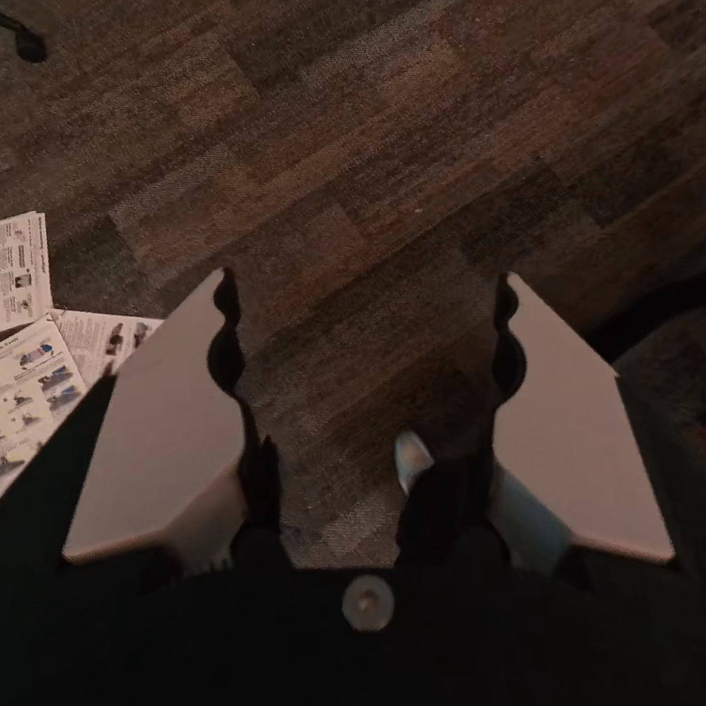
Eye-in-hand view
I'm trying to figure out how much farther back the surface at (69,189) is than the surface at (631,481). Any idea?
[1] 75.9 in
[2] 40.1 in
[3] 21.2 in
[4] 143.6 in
2
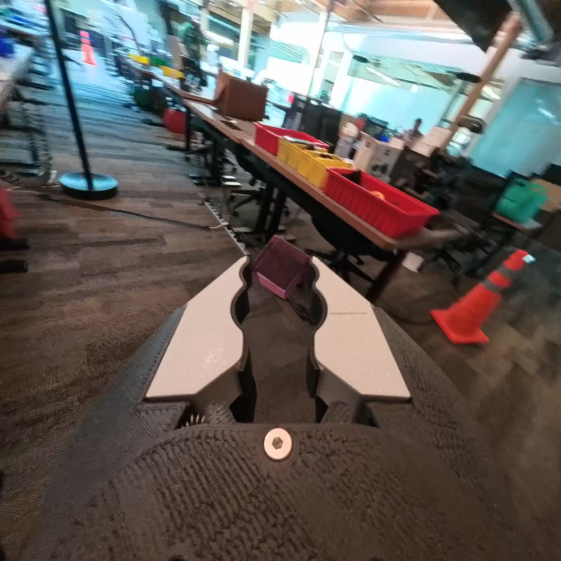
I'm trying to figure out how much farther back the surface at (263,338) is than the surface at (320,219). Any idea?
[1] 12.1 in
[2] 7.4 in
2
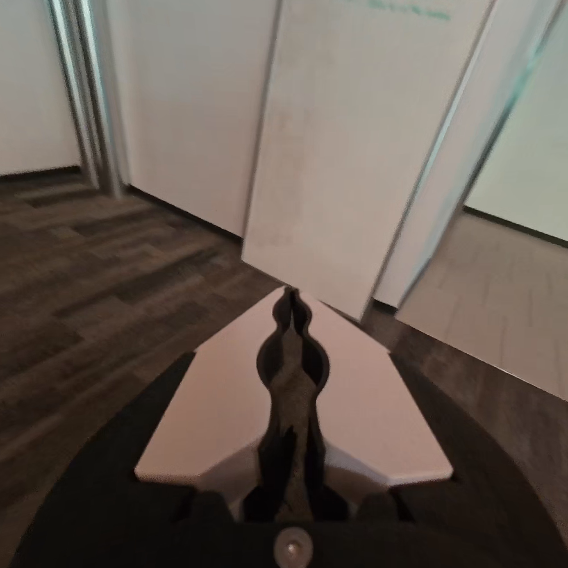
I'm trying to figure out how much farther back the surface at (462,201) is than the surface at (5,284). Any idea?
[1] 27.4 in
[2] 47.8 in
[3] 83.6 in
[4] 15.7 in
2
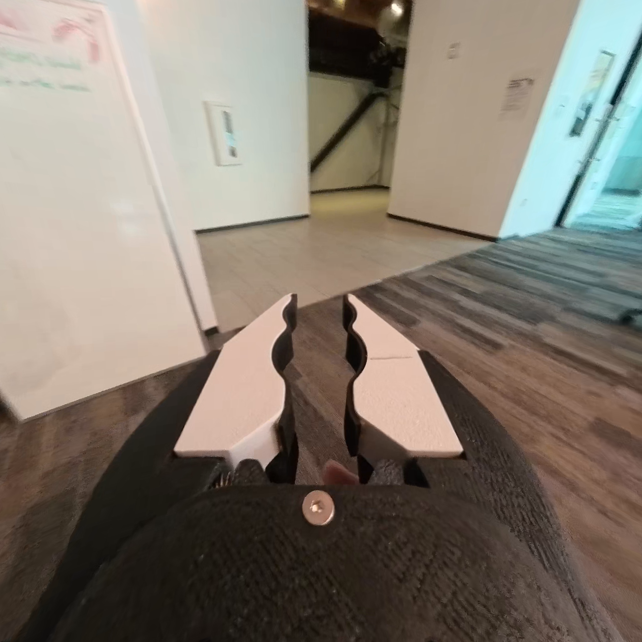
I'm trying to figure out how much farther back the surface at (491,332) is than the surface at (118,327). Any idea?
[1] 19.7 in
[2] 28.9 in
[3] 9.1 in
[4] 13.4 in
1
